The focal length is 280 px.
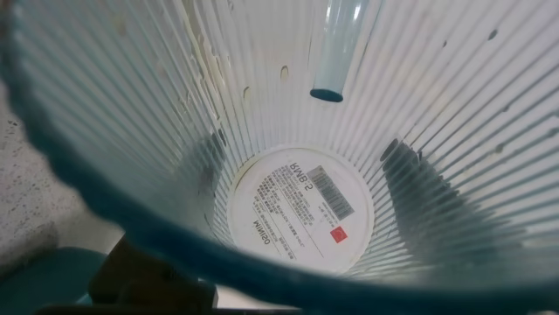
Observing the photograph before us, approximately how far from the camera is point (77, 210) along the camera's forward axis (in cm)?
31.3

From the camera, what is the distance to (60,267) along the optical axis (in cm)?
28.8

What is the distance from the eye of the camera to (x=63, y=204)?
0.287 meters

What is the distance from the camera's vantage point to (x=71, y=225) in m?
0.320

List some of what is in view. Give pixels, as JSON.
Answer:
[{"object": "ribbed cup", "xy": [261, 96]}]

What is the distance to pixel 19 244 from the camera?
26.6 cm
